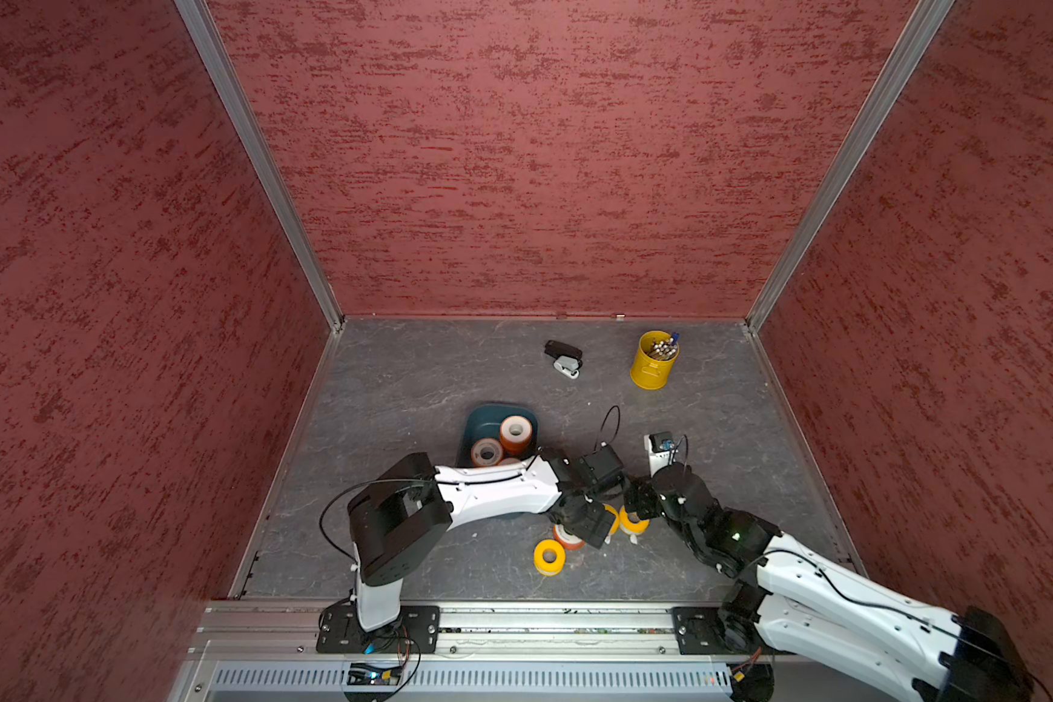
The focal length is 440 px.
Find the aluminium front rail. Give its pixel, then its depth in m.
(243, 632), 0.768 m
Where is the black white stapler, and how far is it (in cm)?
(568, 362), 109.3 cm
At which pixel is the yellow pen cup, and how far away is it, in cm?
(657, 351), 94.4 cm
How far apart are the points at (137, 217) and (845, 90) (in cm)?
121.0
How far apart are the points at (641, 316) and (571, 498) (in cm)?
78.5
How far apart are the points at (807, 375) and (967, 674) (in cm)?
74.7
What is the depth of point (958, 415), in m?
0.69
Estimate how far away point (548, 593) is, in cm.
79.8
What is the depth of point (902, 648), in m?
0.45
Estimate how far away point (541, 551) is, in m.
0.82
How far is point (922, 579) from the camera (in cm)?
74.5
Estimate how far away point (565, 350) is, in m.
1.12
